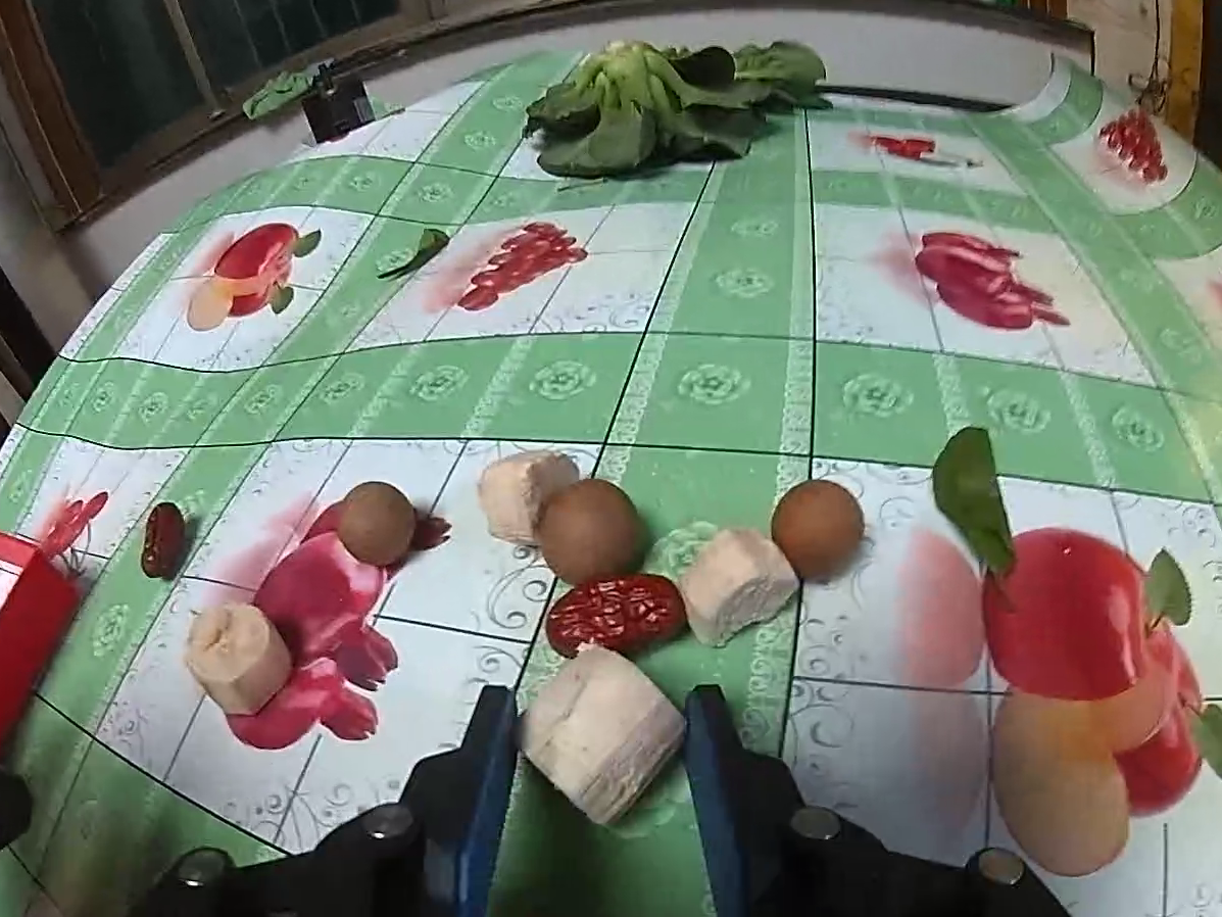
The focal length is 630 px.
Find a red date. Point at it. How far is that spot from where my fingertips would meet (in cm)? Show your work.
Where the fingertips would meet: at (602, 722), depth: about 12.9 cm
Red date: at (623, 615), depth: about 13.1 cm
Ahead = object depth - fingertip depth = 13.1 - 12.9 = 0.2 cm
Right of the fingertips: about 0.4 cm
Down from the fingertips: about -2.3 cm
Distance = sqrt(ahead^2 + right^2 + down^2) = sqrt(0.2^2 + 0.4^2 + (-2.3)^2) = 2.3 cm
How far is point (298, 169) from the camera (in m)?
0.354
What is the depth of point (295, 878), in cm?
6.8
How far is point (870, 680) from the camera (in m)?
0.124
